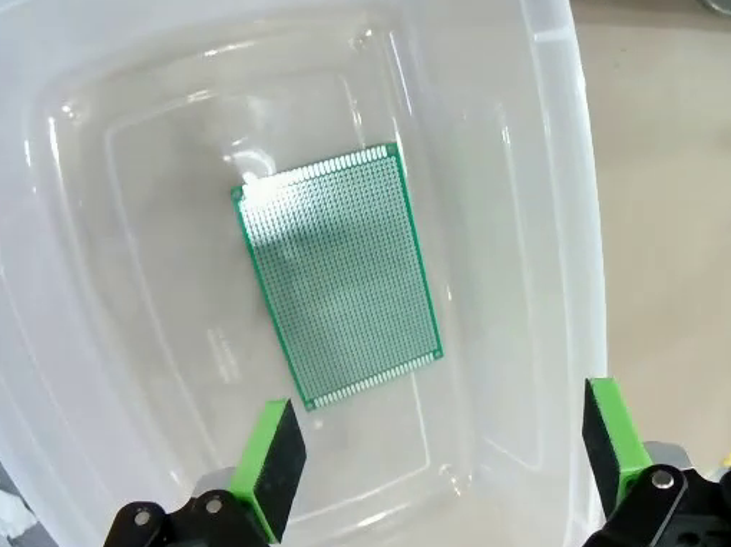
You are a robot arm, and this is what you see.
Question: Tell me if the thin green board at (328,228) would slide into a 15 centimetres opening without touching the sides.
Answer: yes

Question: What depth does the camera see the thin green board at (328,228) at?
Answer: 24.4 centimetres

